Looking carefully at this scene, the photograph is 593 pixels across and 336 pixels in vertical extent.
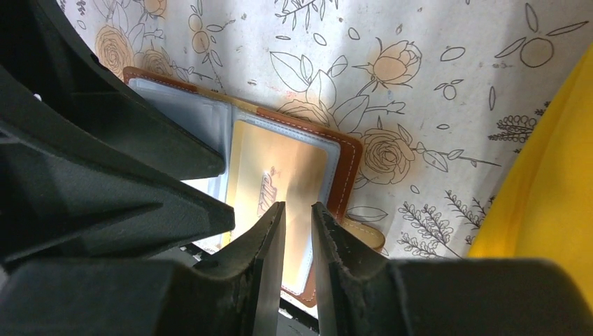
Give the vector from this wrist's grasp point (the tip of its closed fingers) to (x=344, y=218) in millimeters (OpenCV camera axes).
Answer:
(24, 6, 6)

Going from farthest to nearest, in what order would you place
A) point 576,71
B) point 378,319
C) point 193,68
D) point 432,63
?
point 193,68 > point 432,63 > point 576,71 > point 378,319

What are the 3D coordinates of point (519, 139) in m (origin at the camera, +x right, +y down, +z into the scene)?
(0.081, -0.012, 0.111)

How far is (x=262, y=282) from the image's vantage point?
0.072 meters

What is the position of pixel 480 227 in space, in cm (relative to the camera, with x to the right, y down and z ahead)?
(7.1, 2.2, 11.8)

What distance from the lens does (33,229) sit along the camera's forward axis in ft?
0.340

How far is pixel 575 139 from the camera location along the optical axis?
73mm

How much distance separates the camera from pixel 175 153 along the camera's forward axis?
0.528 feet

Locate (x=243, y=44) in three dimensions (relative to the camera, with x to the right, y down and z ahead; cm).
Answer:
(-2.9, -6.4, 15.2)

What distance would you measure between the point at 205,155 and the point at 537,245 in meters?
0.147

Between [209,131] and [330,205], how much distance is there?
0.079 meters

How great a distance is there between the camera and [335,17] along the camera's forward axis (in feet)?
0.419

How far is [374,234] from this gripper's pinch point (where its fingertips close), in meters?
0.040

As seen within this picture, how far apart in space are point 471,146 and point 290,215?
0.300 feet

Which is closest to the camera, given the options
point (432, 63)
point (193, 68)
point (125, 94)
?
point (432, 63)

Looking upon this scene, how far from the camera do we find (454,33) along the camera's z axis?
11.0 cm

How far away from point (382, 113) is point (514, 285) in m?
0.107

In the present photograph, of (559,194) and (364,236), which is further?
(364,236)

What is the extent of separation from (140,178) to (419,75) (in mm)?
114

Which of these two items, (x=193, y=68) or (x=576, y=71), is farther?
(x=193, y=68)

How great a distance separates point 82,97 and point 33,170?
5.0 cm

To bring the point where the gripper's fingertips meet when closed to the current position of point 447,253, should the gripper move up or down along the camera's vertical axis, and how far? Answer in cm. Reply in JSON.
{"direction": "down", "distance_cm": 1.9}

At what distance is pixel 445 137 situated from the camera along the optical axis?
12.2 cm

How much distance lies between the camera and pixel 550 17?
0.097 metres

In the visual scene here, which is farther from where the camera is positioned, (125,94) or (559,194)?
(125,94)

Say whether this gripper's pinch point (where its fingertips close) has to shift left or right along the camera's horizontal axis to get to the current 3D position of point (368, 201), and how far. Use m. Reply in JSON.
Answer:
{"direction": "right", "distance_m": 0.034}

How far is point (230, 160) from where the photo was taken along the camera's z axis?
6.68 inches
